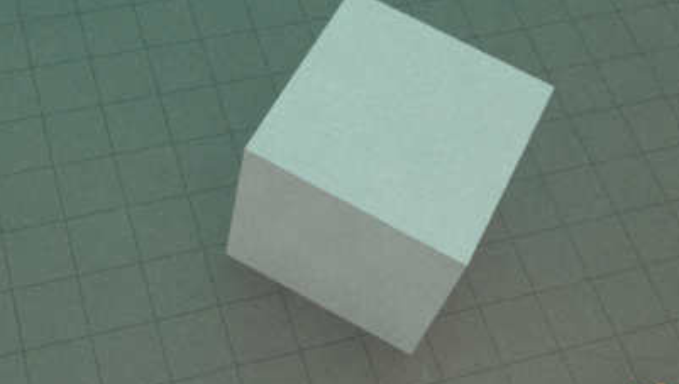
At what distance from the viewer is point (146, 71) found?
29.4 cm

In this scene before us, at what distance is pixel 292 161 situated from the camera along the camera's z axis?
22.8 cm

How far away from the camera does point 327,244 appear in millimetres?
243

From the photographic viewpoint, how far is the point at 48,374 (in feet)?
0.819

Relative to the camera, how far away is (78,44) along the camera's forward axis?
0.295 meters

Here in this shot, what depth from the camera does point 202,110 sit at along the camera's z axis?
0.954 feet

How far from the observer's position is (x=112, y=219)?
0.271m
